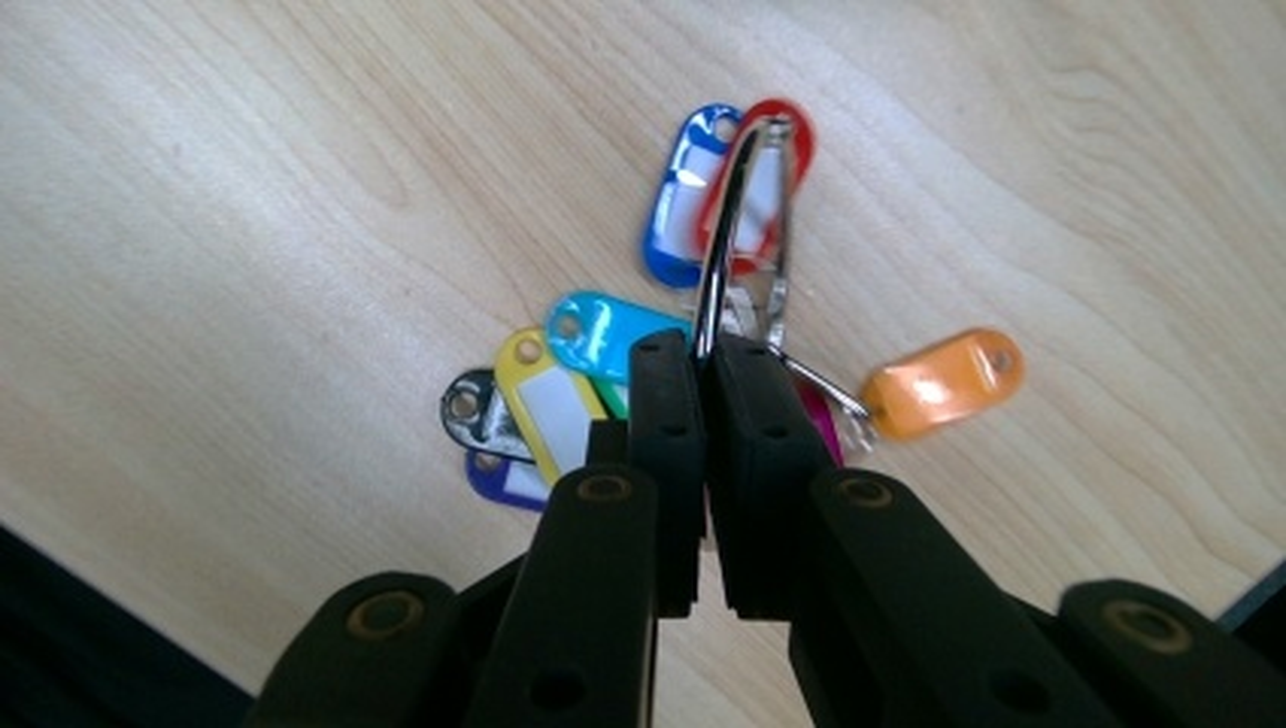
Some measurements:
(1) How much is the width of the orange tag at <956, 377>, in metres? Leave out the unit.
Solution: 0.023
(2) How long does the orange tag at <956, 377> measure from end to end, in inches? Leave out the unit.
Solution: 1.9
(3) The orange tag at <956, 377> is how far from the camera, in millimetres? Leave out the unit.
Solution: 192
